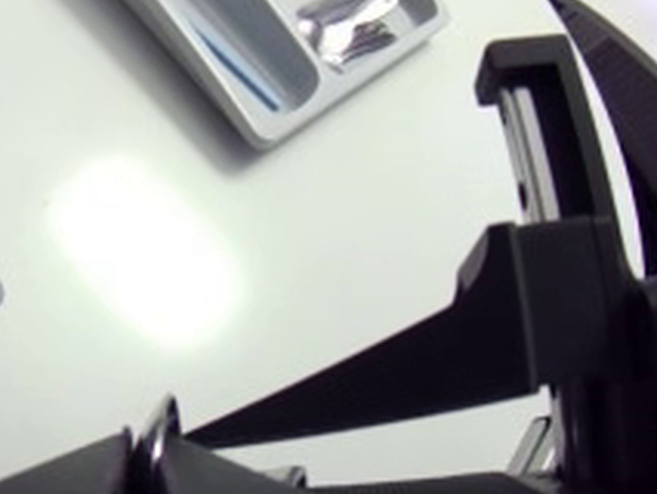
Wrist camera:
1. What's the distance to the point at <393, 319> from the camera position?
About 47.4 centimetres.
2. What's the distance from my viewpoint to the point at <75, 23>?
About 42.1 centimetres.
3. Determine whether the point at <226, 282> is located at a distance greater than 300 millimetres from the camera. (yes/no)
Yes.
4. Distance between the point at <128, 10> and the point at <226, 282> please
About 20.3 centimetres.
